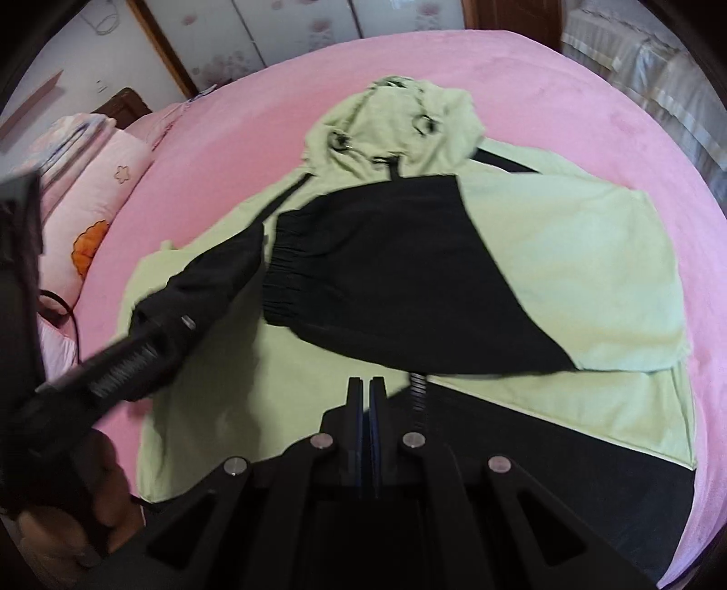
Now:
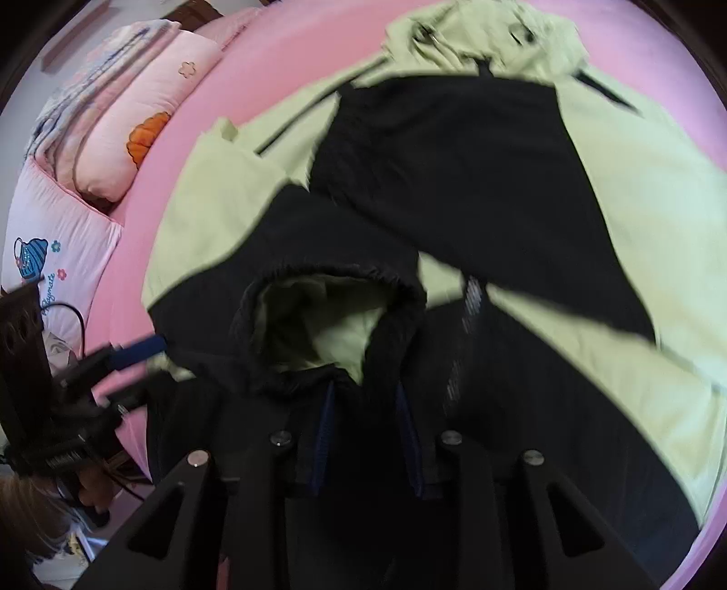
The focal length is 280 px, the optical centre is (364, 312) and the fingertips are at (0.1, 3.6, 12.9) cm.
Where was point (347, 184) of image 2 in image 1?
[298, 313]
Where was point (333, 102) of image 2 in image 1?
[270, 228]
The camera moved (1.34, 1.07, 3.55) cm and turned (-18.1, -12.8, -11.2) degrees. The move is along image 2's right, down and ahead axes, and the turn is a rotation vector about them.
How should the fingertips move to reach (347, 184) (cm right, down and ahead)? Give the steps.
Same point in image 1: (298, 313)
Lens distortion: too large to triangulate
Depth ≈ 17.2 cm
Right of the camera ≈ -1.1 cm
Down from the camera ≈ -8.6 cm
From the fingertips = (right, down, depth) - fingertips = (-1.1, -8.6, 17.2) - (0.1, 3.6, 12.9) = (-1.2, -12.2, 4.3) cm
Is that point where the fingertips would close? no
